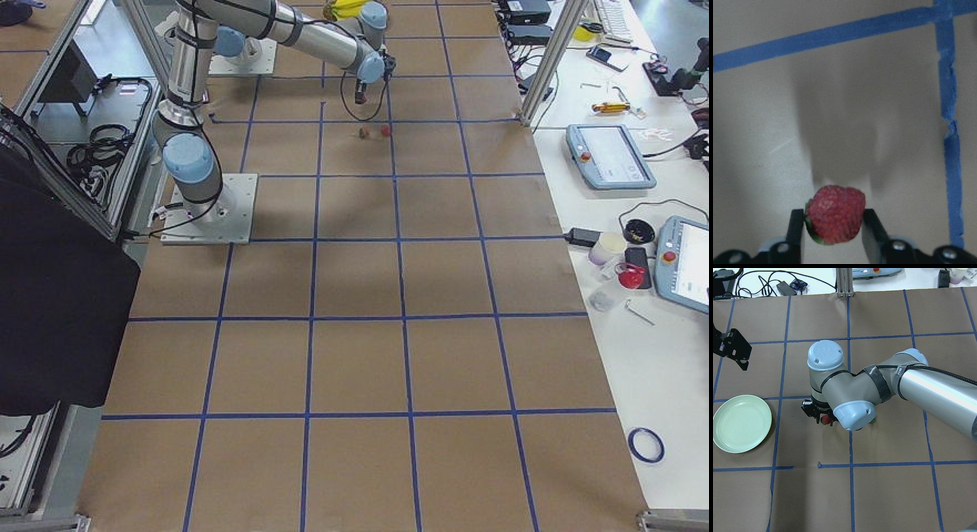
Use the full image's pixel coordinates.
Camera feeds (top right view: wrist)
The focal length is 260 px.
distance gripper fingertips→the green cap @ (813, 233), in centimetres? Roughly is fine.
Approximately 2 cm.
